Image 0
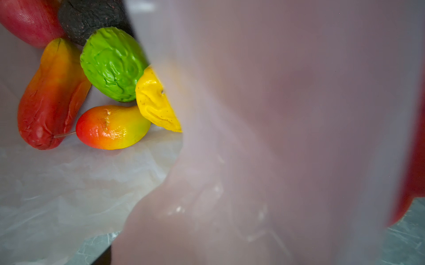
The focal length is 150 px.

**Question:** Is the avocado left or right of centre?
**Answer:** left

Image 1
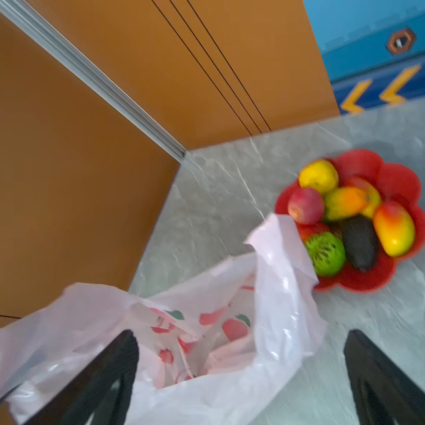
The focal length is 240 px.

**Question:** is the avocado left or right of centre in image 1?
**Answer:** right

